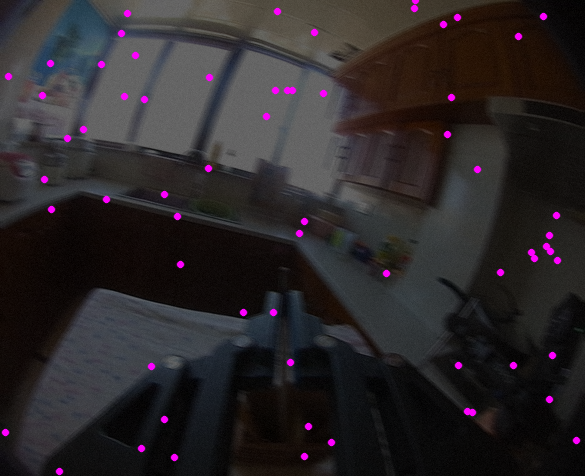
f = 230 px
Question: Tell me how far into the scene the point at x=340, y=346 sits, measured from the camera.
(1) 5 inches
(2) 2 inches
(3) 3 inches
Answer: 3

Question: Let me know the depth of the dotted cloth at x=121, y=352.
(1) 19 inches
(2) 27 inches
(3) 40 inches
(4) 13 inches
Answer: 4

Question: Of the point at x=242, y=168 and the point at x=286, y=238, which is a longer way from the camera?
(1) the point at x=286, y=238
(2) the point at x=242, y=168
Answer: 2

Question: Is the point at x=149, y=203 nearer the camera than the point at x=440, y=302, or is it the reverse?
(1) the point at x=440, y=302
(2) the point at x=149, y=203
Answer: 1

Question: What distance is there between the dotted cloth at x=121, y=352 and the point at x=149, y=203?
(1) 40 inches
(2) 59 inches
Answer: 1

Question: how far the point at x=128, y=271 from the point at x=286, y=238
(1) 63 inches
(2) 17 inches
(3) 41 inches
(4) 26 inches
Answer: 3

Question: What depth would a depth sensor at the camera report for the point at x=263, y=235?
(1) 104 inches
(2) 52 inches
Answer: 2

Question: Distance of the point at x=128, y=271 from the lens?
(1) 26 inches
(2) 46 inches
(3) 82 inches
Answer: 2

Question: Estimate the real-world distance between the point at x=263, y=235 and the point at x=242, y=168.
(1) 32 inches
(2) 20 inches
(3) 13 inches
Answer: 1

